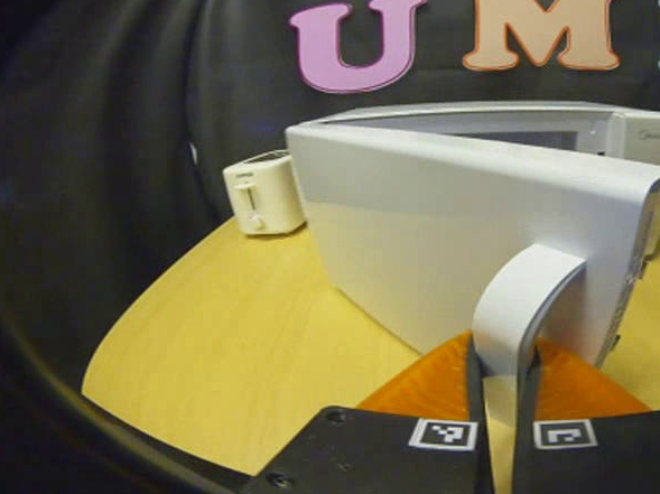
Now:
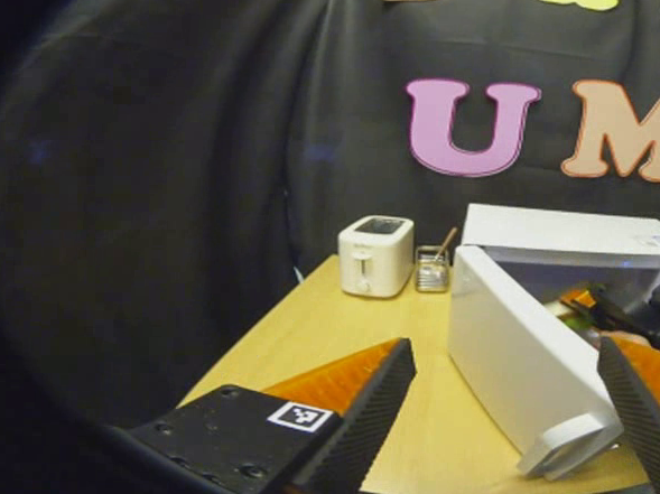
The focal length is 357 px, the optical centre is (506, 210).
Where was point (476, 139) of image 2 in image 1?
[367, 52]
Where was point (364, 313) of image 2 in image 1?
[262, 252]
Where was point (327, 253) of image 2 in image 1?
hidden
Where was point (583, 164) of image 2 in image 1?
[487, 56]
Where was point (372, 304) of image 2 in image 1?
[271, 242]
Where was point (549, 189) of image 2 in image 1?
[457, 90]
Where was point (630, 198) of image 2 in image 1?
[555, 90]
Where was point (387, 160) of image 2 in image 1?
[282, 94]
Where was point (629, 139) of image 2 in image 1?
[537, 27]
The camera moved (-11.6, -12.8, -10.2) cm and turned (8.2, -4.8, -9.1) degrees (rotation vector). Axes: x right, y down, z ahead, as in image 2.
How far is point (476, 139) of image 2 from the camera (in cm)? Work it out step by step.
Same point in image 1: (367, 52)
Lens distortion: too large to triangulate
Depth by eye ≈ 82.9 cm
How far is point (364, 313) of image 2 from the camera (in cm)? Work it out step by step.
Same point in image 1: (262, 252)
Lens distortion: too large to triangulate
Depth by eye ≈ 61.6 cm
